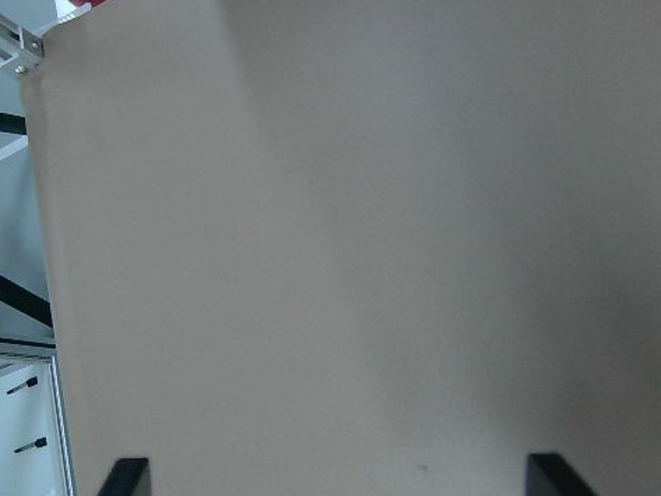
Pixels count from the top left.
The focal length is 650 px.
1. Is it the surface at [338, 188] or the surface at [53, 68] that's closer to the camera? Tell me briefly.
The surface at [338, 188], by the look of it.
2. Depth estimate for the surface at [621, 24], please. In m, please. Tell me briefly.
The surface at [621, 24] sits about 0.420 meters away.
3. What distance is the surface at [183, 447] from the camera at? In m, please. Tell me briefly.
I'd say 0.456 meters.
